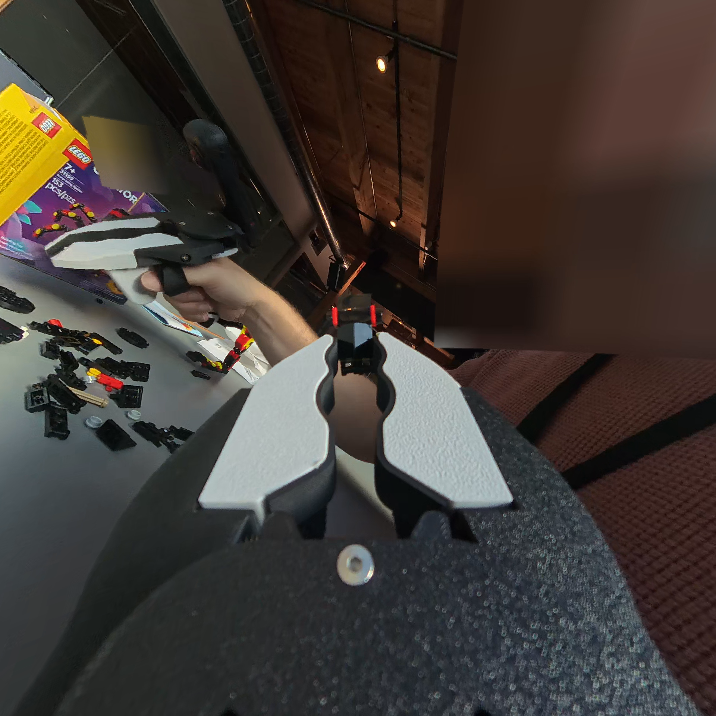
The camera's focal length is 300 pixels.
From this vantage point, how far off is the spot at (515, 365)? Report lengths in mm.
350 millimetres

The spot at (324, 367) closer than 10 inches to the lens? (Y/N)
Y

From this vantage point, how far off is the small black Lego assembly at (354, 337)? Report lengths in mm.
132 millimetres

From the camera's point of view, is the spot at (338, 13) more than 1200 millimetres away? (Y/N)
Y

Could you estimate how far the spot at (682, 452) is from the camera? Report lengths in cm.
18.2 centimetres

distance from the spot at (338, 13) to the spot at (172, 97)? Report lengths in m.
2.088 metres

